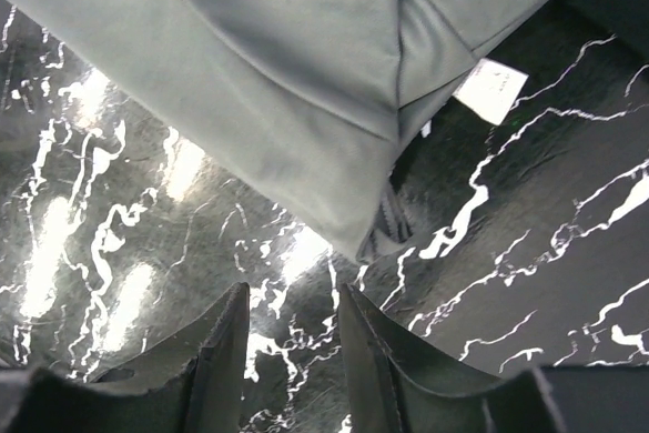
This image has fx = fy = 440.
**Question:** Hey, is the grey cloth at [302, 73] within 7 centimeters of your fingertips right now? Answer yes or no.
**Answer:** No.

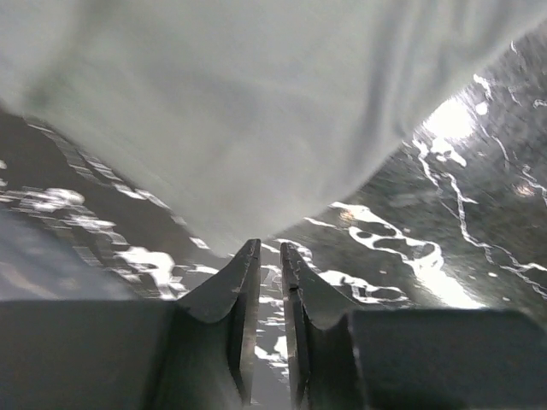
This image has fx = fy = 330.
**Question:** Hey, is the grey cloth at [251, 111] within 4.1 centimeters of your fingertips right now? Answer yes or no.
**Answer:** No.

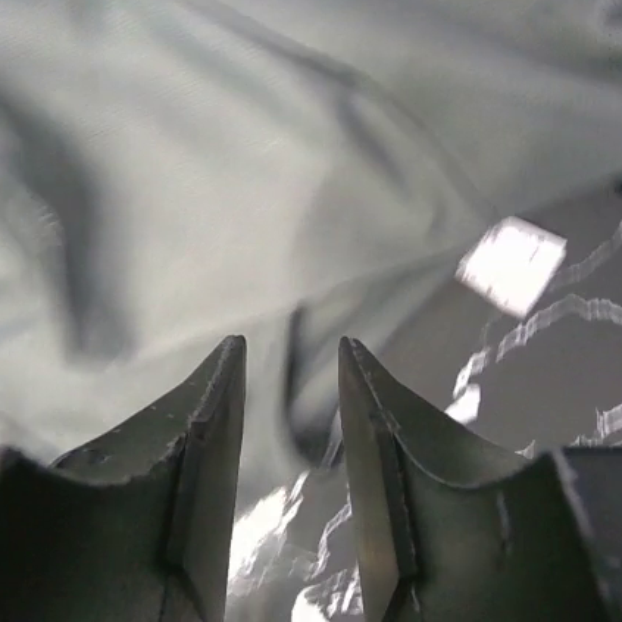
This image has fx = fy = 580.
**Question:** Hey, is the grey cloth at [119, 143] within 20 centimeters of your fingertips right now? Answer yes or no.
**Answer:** Yes.

